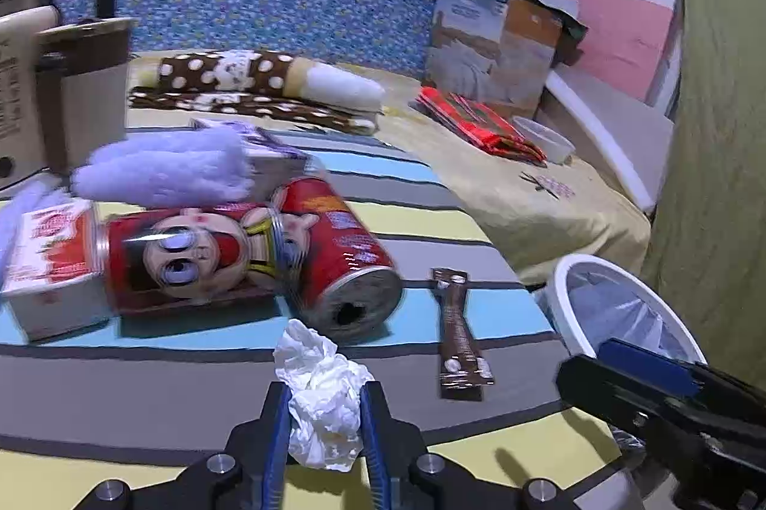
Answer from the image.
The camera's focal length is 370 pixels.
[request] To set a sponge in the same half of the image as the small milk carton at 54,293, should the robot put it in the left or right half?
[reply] left
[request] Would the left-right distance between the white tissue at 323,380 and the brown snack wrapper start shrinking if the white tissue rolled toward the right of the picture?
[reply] yes
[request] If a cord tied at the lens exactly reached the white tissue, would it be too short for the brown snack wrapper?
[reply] yes
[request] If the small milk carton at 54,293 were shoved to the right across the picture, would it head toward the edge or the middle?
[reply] the middle
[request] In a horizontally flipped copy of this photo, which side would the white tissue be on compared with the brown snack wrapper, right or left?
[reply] right
